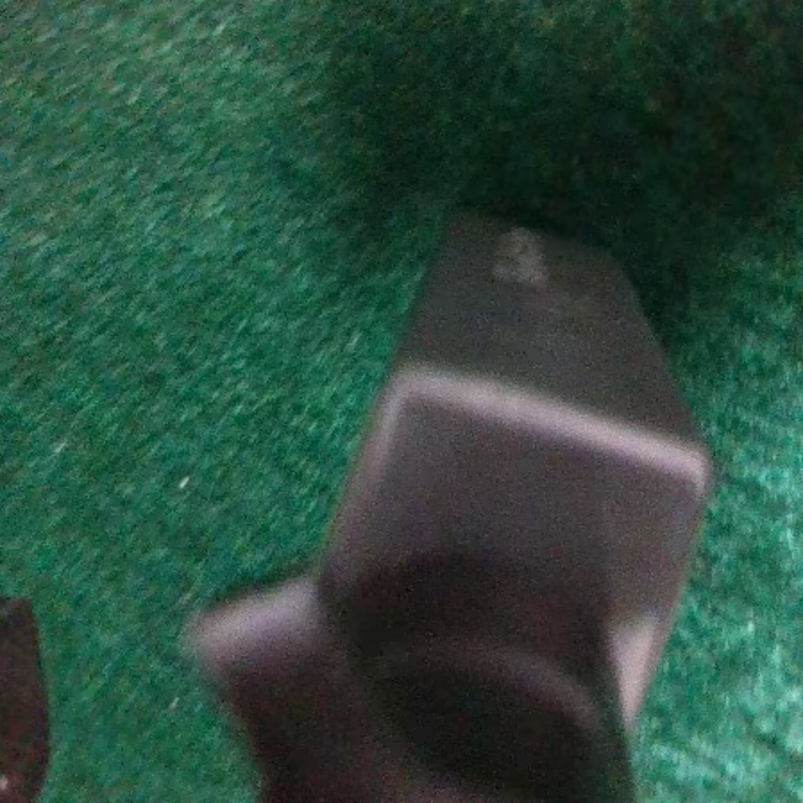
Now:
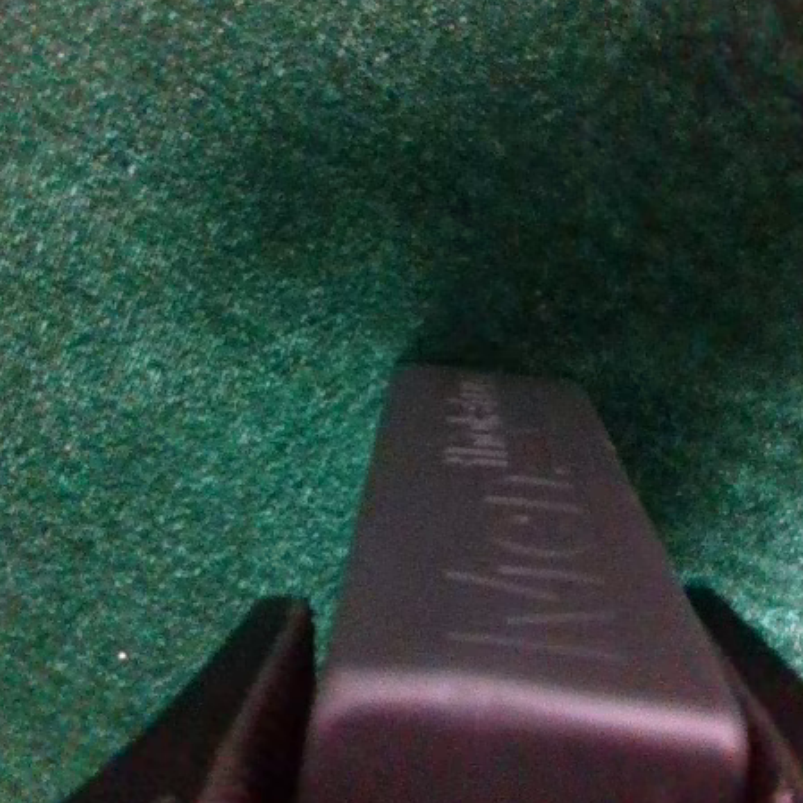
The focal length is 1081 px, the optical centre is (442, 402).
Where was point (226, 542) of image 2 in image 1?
[280, 382]
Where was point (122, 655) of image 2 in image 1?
[183, 483]
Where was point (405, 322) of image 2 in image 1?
[453, 184]
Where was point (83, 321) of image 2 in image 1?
[166, 170]
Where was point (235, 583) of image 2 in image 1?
[287, 421]
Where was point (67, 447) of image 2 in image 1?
[146, 287]
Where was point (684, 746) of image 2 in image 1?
moved
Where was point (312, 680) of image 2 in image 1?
on the gripper
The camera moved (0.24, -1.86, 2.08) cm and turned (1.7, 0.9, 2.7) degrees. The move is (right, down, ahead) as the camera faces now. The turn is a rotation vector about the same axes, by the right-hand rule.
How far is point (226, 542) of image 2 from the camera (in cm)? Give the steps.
Same point in image 1: (280, 382)
Lens distortion: small
With the camera's turn undone = (280, 382) rotated by (-1.7, -0.9, -2.7) degrees = (263, 422)
Disparity in y = 422 - 542 = -120 px
Pixels from centre = 422 - 402 = 20 px
Depth = (focal length * move down - pixels from centre * move ahead) / disparity = (1081 * (-1.86) - 20 * 2.08) / (-120) = (-2010.66 - 41.6) / (-120) = -2052.26 / (-120) = 17.1 cm
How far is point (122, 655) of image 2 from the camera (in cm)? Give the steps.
Same point in image 1: (183, 483)
Lens distortion: small
With the camera's turn undone = (183, 483) rotated by (-1.7, -0.9, -2.7) degrees = (169, 528)
Disparity in y = 528 - 655 = -127 px
Pixels from centre = 528 - 402 = 126 px
Depth = (focal length * move down - pixels from centre * move ahead) / disparity = (1081 * (-1.86) - 126 * 2.08) / (-127) = (-2010.66 - 262.08) / (-127) = -2272.74 / (-127) = 17.9 cm
